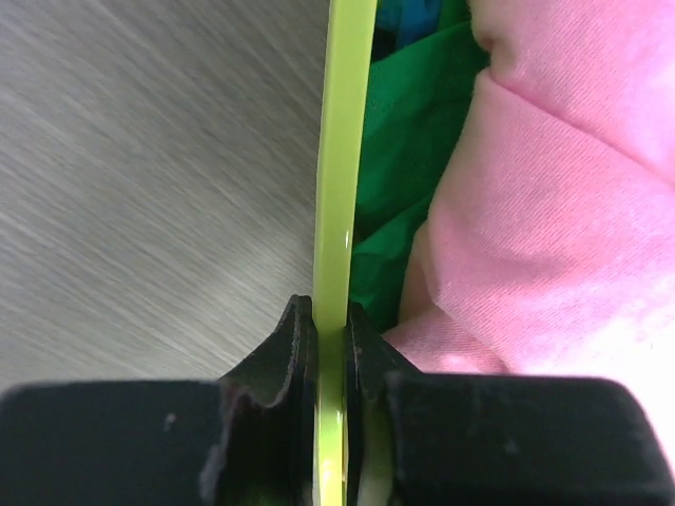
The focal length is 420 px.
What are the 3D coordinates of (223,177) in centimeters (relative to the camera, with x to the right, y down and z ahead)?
(-4.9, -3.3, 17.4)

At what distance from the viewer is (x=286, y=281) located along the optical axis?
20.4cm

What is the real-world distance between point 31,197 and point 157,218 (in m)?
0.05

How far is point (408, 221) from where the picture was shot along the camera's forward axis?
0.539ft

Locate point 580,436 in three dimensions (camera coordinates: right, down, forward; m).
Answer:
(0.018, 0.014, 0.031)

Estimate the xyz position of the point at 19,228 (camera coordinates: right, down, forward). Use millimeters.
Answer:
(-132, -11, 169)

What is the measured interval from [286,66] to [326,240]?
88 millimetres

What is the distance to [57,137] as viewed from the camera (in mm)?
156

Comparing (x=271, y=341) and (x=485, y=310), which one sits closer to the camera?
(x=271, y=341)

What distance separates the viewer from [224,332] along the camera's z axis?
0.21 m

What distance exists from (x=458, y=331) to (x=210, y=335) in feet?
0.42

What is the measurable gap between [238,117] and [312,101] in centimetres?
3.0

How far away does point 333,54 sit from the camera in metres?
0.09

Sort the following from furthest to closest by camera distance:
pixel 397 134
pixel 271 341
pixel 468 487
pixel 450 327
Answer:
1. pixel 397 134
2. pixel 450 327
3. pixel 271 341
4. pixel 468 487

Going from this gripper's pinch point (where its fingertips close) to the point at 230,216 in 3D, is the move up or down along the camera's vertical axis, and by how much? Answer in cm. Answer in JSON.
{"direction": "up", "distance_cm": 3.5}

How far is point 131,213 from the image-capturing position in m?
0.17

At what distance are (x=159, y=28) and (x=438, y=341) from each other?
0.15m

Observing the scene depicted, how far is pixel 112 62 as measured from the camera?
0.483ft

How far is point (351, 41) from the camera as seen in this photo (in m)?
0.09

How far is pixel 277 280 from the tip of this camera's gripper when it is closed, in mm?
59

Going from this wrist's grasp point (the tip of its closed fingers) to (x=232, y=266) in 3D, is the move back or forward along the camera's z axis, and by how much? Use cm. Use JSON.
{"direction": "forward", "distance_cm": 4.5}

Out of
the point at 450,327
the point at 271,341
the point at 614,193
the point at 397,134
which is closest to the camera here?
the point at 271,341

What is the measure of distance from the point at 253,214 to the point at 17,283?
108 millimetres

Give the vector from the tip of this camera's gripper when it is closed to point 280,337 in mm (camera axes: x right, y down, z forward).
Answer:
(-11, 2, -49)

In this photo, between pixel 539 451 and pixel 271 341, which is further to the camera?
pixel 271 341

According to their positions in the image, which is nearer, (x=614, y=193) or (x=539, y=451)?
(x=539, y=451)

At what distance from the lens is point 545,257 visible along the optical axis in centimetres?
12.5
